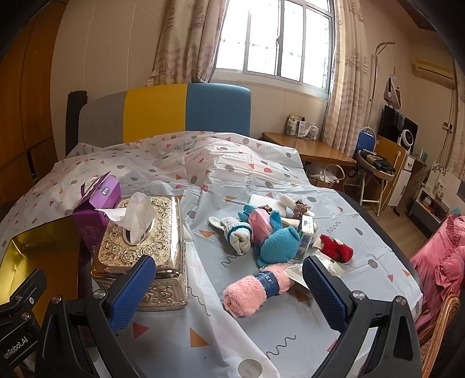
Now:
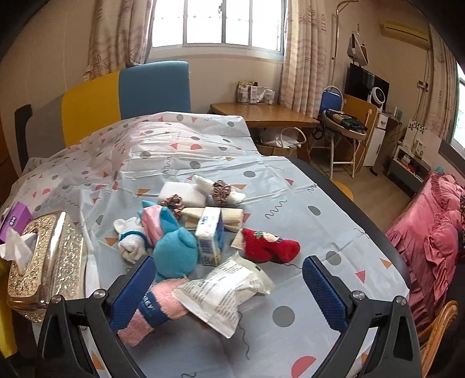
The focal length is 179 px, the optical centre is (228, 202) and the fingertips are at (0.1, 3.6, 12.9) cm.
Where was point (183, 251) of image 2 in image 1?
[293, 242]
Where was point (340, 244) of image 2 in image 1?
[376, 255]
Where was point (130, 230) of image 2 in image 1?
[240, 224]
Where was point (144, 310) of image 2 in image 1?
[265, 283]
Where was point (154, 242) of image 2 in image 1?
[263, 236]
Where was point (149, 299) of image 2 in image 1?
[268, 275]
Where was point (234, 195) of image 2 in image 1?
[309, 212]
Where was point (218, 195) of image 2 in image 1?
[299, 210]
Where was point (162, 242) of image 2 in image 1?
[277, 234]
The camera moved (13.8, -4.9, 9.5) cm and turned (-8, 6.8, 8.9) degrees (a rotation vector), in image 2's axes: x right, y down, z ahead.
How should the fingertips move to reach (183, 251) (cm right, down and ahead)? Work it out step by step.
In image 1: (293, 242)
Lens distortion: too large to triangulate
Depth ≈ 21.0 cm
Right of the camera ≈ -5.5 cm
Down from the camera ≈ 6.0 cm
Offset = (right, down, depth) − fingertips = (-5.5, 6.0, 21.0) − (0.1, 3.6, 12.9) = (-5.6, 2.4, 8.1) cm
Between the fingers? no
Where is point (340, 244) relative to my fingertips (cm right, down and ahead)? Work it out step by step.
In image 1: (376, 255)
Lens distortion: too large to triangulate
Depth ≈ 28.1 cm
Right of the camera ≈ 21.0 cm
Down from the camera ≈ 7.8 cm
Offset = (right, down, depth) − fingertips = (21.0, 7.8, 28.1) − (0.1, 3.6, 12.9) = (20.9, 4.2, 15.2) cm
Between the fingers? no
